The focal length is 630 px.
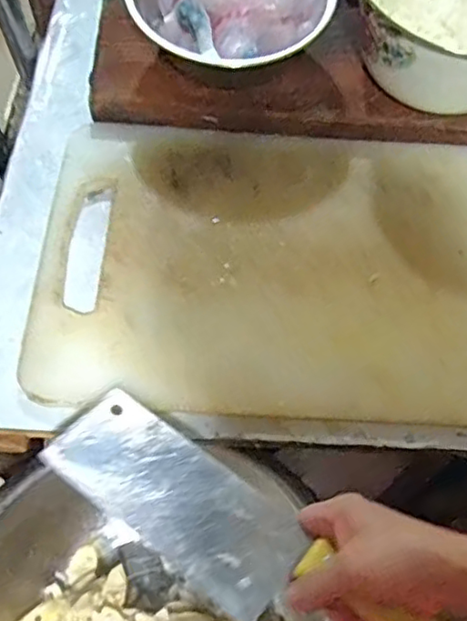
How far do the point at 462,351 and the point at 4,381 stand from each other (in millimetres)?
369

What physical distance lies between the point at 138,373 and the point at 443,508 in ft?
1.585

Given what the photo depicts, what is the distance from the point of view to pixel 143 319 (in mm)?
523

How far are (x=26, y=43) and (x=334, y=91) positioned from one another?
0.324 meters

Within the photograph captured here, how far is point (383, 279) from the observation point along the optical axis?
1.786ft

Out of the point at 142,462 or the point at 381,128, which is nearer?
the point at 142,462

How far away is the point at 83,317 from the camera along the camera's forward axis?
20.38 inches

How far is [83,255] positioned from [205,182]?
132mm

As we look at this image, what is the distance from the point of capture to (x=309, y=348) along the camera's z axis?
513 mm

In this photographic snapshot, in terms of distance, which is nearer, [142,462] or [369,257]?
[142,462]

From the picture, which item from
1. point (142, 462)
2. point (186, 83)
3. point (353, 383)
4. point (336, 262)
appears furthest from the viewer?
point (186, 83)

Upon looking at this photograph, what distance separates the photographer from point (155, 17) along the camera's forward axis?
0.654 meters

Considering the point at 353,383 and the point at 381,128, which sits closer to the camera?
the point at 353,383

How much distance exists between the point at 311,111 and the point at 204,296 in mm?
226

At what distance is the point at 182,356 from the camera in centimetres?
50.9

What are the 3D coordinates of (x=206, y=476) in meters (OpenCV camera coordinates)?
(-0.018, 0.113, 0.423)

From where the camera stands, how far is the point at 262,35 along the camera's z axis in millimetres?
608

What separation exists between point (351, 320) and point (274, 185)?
16.0 centimetres

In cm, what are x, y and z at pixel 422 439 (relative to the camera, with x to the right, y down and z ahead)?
(14.8, 10.1, 48.6)

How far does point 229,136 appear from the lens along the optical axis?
2.059 ft

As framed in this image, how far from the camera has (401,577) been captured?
0.343 m

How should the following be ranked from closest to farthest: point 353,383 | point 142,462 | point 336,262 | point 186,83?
point 142,462 → point 353,383 → point 336,262 → point 186,83

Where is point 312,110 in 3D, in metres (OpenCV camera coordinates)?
(0.078, -0.194, 0.625)
